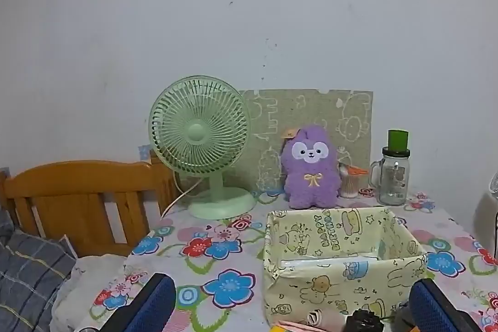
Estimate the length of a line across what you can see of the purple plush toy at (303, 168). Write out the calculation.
True size ≈ 14.0 cm
Endpoints: (283, 171), (337, 164)
Apparent size = √((337 - 283)² + (171 - 164)²) = 54 px
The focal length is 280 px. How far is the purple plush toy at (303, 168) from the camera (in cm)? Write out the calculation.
Depth = focal length · true size / apparent size = 280 · 14.0 / 54 = 72.6 cm
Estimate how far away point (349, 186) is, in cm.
74.6
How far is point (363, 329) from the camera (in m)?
0.243
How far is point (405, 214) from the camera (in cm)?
64.4
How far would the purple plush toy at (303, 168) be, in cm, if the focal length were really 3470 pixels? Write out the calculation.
Depth = focal length · true size / apparent size = 3470 · 14.0 / 54 = 899.6 cm
